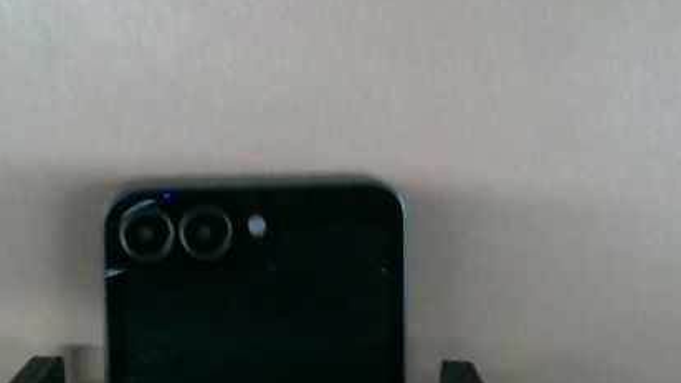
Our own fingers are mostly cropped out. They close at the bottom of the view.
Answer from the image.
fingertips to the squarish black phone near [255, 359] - 2.0 centimeters
